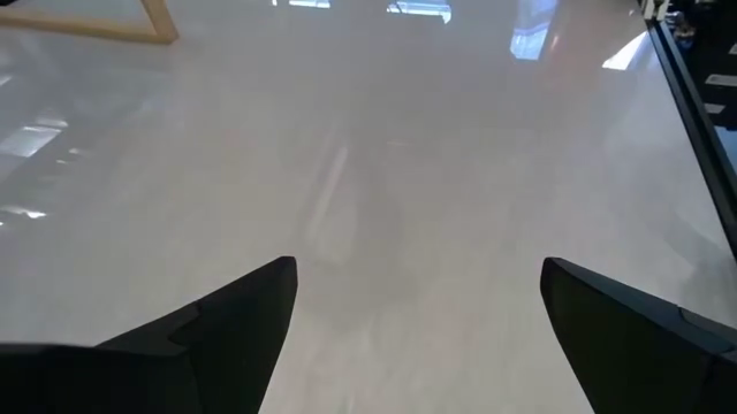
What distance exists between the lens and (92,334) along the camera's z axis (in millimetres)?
191

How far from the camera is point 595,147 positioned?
0.266m

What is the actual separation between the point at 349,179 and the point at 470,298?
110 millimetres

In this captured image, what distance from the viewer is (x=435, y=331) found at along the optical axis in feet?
0.616

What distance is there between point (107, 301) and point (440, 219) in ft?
0.637

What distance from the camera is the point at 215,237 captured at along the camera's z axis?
8.90 inches

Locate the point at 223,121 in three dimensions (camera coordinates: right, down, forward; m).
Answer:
(-0.117, -0.071, 0.294)

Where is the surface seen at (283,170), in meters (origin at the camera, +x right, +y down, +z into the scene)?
(-0.061, -0.028, 0.259)

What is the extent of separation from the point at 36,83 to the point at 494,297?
42.4 centimetres

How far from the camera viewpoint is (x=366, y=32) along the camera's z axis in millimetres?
376

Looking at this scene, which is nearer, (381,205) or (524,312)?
(524,312)

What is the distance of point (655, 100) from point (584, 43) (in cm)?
9.6

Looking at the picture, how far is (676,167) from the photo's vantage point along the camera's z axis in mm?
253

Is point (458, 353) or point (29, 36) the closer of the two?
point (458, 353)

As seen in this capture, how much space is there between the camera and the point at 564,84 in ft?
1.031

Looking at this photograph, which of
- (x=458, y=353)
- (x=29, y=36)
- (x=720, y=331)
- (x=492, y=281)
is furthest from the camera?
(x=29, y=36)

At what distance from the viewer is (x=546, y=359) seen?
0.585ft

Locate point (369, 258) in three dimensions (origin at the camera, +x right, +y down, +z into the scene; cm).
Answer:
(-0.2, 2.7, 21.5)

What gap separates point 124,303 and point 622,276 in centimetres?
27.3

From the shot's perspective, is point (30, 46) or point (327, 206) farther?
point (30, 46)

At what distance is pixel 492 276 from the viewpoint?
0.676 feet

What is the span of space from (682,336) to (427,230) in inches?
6.53

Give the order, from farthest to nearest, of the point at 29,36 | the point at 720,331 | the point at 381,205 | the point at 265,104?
the point at 29,36 → the point at 265,104 → the point at 381,205 → the point at 720,331
